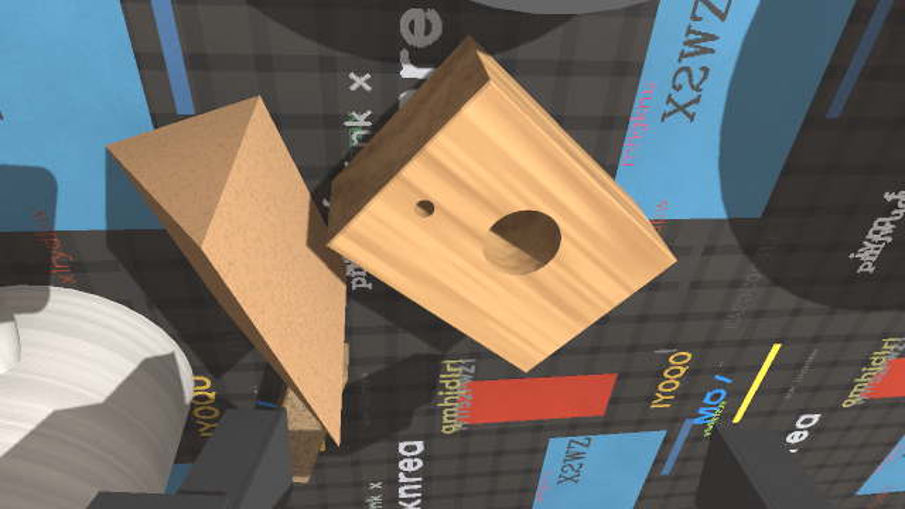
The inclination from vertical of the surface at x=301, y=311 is 0 deg.
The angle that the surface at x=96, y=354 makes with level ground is 90 deg.
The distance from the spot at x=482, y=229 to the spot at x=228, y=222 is 2 inches.
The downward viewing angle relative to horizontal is 53 deg.
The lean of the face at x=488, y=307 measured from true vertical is 90 deg.
